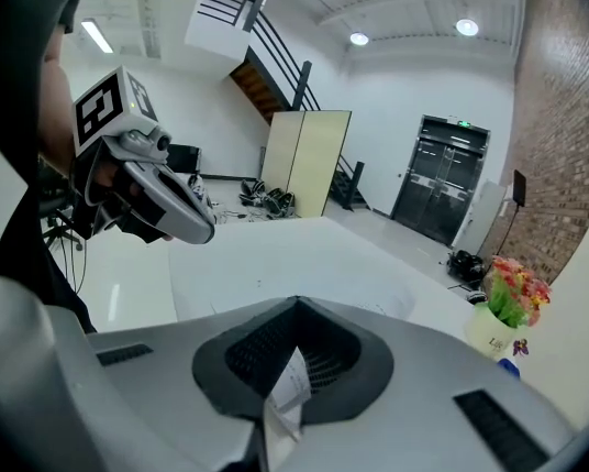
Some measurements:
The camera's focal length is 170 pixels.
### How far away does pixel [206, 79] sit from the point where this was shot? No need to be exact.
about 2.6 m

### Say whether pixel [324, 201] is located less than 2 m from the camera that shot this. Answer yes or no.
no

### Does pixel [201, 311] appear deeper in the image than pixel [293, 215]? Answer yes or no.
no

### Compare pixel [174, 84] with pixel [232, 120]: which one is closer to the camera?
pixel [174, 84]

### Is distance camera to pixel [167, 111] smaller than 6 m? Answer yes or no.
yes

